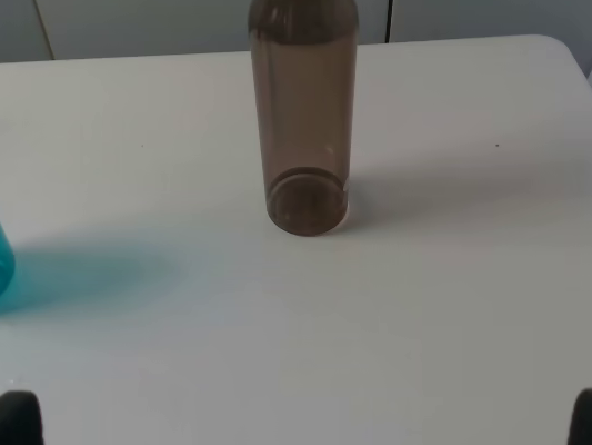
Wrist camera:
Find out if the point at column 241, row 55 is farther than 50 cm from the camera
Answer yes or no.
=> yes
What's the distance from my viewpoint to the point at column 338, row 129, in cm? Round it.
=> 45 cm
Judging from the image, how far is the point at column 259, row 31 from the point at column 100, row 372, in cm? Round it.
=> 23 cm
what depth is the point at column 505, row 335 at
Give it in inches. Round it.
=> 18 in
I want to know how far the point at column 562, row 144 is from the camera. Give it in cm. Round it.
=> 58 cm
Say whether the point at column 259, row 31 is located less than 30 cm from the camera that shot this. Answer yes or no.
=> no
